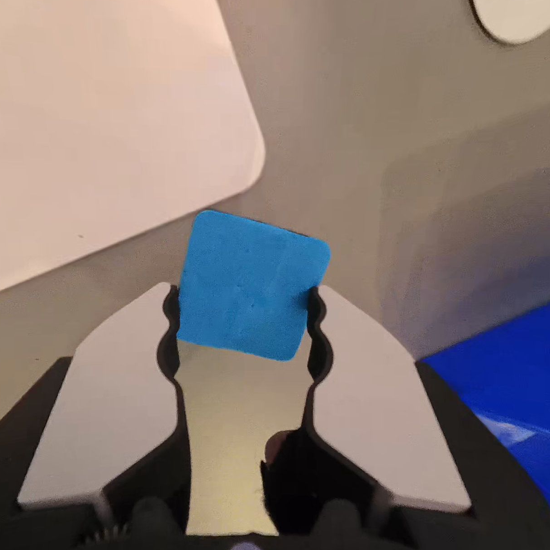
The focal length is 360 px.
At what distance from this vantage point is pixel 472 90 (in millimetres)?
223

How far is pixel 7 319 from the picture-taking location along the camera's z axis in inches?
6.51

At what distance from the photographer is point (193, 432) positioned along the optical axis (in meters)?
0.202

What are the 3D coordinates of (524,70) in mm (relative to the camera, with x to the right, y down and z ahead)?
(139, -112, 231)

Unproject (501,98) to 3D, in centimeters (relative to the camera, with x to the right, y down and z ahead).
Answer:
(12.6, -9.7, 22.9)

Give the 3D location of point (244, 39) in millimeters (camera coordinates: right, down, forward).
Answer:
(-16, -108, 183)

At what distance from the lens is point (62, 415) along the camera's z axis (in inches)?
2.74

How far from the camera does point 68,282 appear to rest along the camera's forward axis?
172 mm

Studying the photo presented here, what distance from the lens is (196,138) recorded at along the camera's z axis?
0.181 meters

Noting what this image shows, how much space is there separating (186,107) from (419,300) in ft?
0.565

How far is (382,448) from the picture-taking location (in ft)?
0.226

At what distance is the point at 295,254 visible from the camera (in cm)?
13.4

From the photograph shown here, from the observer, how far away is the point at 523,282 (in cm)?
25.6
